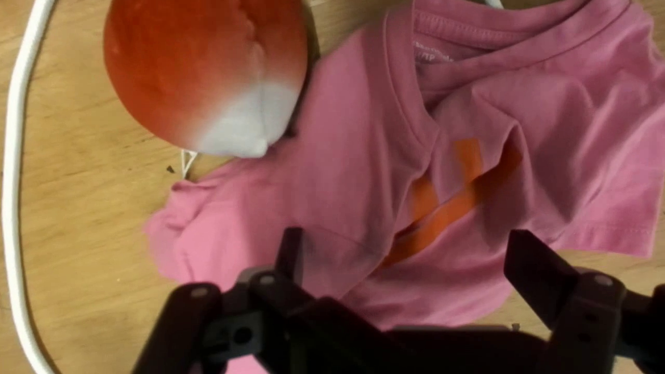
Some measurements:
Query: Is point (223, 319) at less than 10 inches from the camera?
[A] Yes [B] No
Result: [A] Yes
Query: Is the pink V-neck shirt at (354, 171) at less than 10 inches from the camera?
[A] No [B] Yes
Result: [B] Yes
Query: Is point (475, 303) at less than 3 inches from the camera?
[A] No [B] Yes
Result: [A] No
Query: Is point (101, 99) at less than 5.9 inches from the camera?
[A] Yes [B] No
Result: [B] No
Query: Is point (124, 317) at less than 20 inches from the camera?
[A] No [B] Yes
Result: [B] Yes
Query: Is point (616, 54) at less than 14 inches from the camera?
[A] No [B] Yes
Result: [B] Yes
